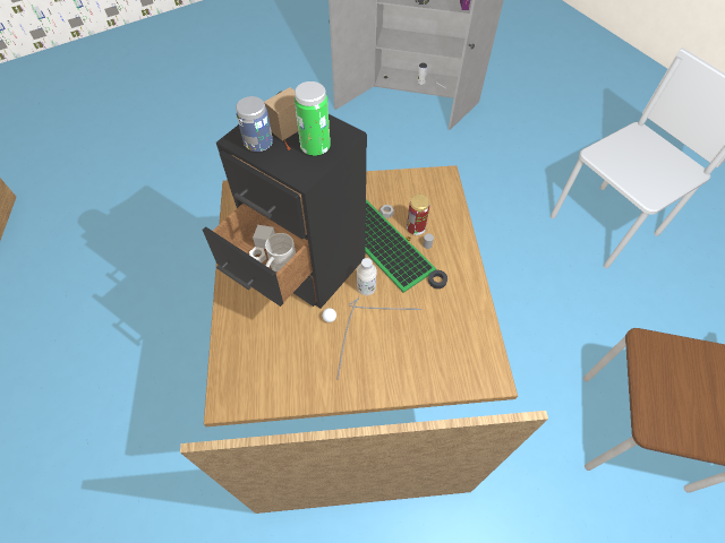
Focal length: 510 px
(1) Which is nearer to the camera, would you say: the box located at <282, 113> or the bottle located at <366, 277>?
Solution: box
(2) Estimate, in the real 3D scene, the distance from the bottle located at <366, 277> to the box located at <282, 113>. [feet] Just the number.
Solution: 1.7
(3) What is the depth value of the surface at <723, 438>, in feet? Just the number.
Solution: 5.4
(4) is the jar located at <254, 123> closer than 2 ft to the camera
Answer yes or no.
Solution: no
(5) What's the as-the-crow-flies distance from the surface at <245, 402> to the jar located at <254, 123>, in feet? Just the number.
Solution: 2.3
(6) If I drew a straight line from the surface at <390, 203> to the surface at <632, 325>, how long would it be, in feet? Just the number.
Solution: 4.8
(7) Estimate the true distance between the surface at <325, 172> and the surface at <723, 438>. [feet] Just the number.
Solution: 5.1
